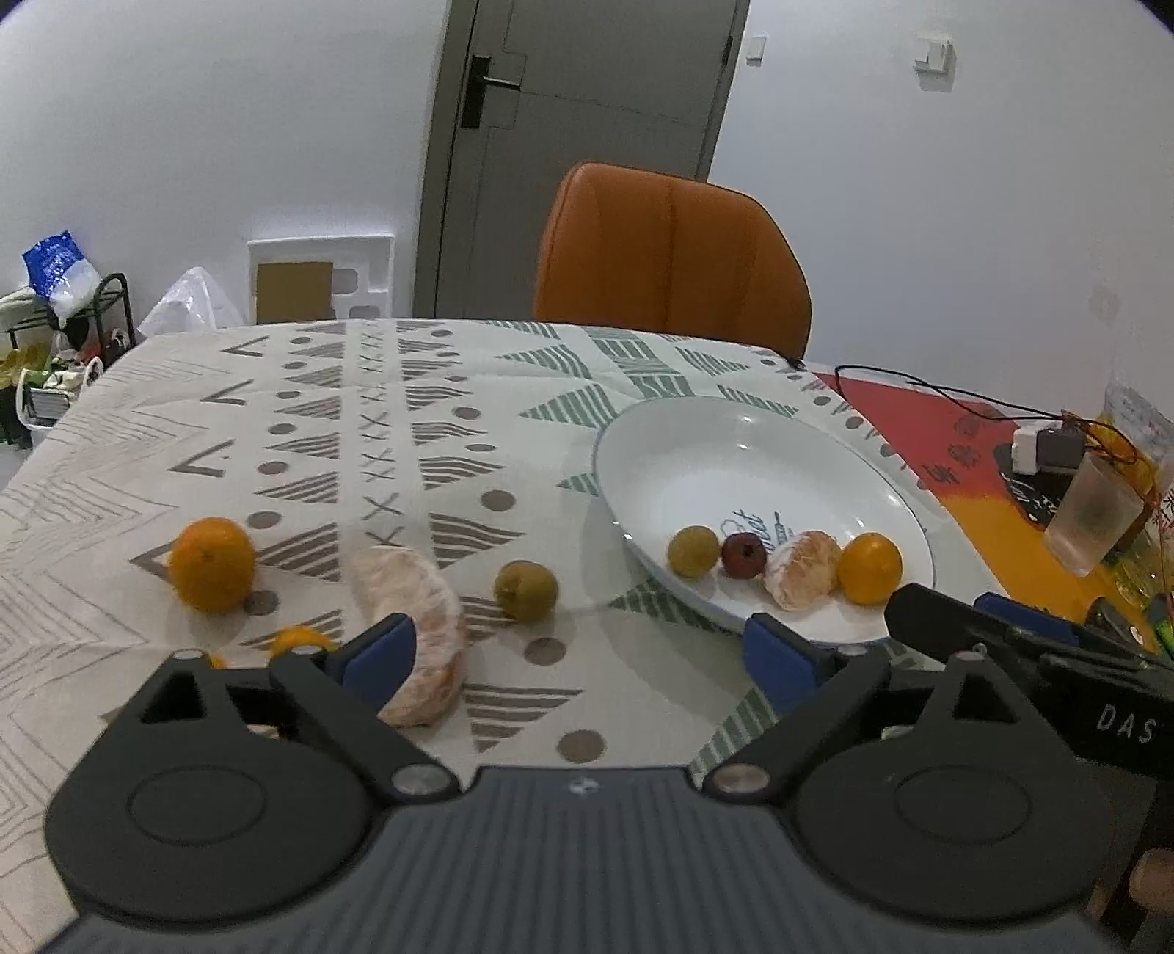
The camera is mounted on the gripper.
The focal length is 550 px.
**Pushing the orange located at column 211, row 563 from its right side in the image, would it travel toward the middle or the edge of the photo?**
The edge

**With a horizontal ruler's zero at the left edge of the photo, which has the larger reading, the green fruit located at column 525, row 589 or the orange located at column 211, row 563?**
The green fruit

